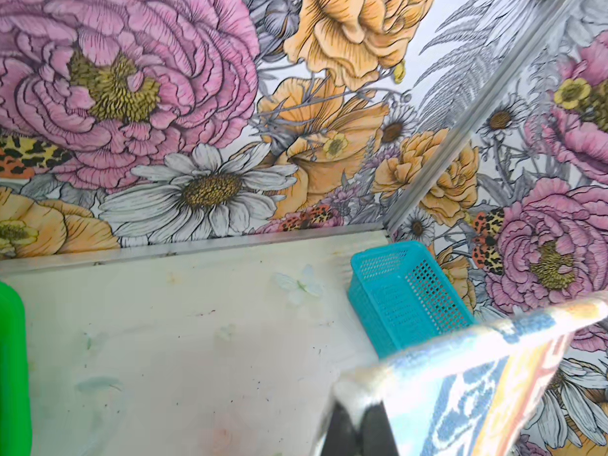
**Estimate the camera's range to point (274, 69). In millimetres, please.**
520 millimetres.

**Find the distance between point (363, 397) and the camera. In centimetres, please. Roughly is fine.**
9 centimetres.

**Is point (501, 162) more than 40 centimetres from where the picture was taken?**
Yes.

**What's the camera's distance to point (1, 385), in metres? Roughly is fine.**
0.46 metres.

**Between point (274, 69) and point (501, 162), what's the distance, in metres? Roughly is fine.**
0.56 metres.

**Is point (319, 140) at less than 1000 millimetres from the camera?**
Yes.

